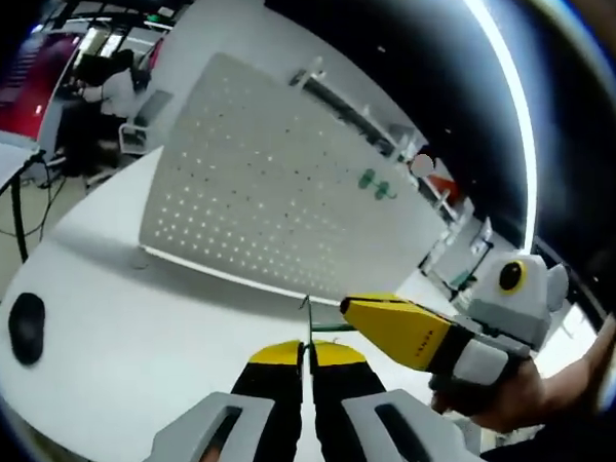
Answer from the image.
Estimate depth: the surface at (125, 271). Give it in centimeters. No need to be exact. Approximately 27 centimeters.
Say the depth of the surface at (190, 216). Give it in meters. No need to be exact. Approximately 0.34 meters.
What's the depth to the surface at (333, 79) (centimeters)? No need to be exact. Approximately 242 centimeters.
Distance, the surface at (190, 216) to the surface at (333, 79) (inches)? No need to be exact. Approximately 116 inches.
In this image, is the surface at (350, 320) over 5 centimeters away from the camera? Yes.
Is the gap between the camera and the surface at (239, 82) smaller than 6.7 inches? No.
